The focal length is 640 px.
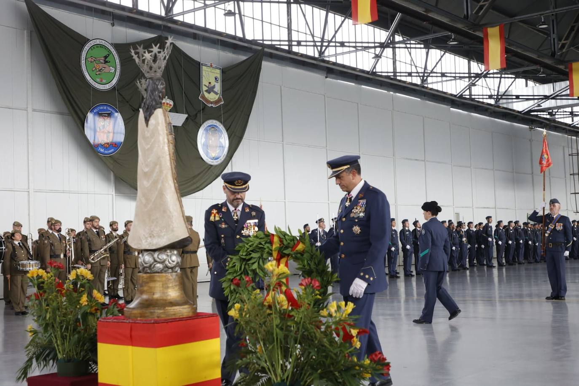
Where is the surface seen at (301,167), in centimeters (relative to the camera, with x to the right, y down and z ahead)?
(39, -86, 2131)

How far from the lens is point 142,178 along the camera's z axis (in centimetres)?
375

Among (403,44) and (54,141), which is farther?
(403,44)

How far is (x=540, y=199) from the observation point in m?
34.9

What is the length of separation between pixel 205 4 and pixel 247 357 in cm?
1597

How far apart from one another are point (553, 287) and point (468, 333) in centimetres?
437

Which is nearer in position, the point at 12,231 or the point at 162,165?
the point at 162,165

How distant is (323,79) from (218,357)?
1937 cm

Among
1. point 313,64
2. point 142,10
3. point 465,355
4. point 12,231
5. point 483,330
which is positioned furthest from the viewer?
point 313,64

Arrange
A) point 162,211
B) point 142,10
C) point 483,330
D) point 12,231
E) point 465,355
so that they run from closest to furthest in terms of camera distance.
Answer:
1. point 162,211
2. point 465,355
3. point 483,330
4. point 12,231
5. point 142,10

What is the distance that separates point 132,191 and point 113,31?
4199 millimetres

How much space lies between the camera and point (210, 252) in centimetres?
521

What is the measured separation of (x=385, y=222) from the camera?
448cm

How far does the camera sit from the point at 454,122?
28.5 m

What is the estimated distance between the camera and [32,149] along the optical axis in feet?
49.0

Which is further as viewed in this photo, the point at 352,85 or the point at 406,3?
the point at 352,85

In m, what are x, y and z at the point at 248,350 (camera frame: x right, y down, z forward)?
(-0.21, 0.81, 3.26)

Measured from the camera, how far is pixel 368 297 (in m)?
4.46

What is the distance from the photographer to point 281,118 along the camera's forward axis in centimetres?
2067

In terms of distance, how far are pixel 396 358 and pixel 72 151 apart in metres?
11.8

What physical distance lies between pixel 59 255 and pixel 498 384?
10.3m

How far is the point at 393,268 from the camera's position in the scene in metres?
19.7

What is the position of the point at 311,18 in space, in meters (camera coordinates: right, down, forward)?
(0.72, -5.78, 21.08)
